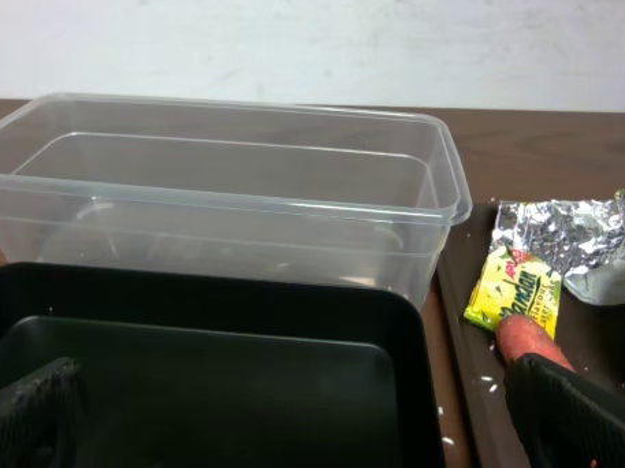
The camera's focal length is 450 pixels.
Measured against the claw, the brown tray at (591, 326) lies right.
The axial distance from the jaws to the brown tray is 16 cm.
